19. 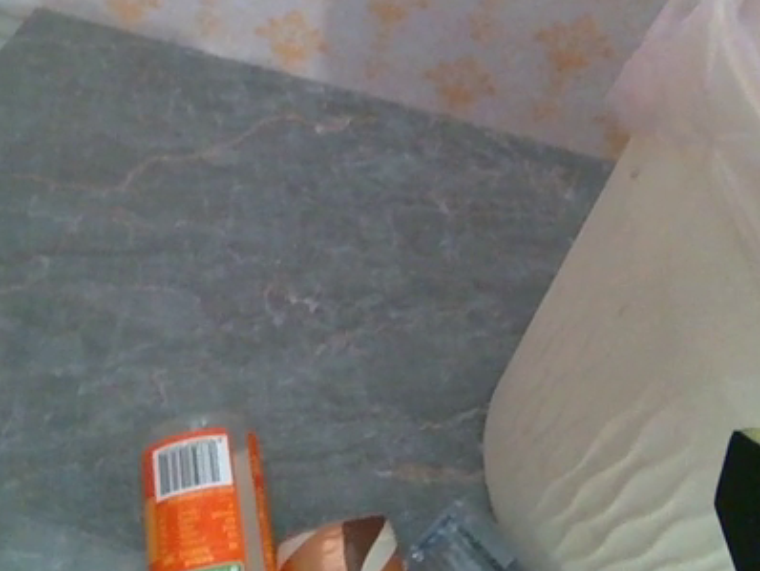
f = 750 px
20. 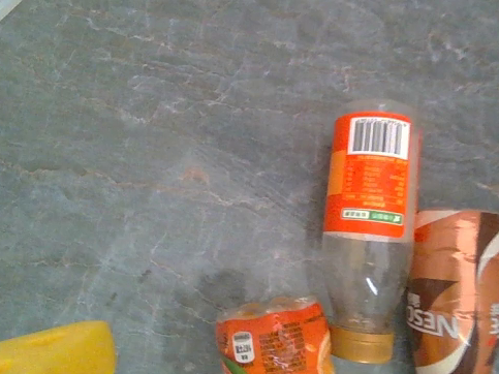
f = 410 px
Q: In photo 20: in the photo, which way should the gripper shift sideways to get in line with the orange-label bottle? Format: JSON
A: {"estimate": "right"}
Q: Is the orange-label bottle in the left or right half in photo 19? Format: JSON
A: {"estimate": "left"}
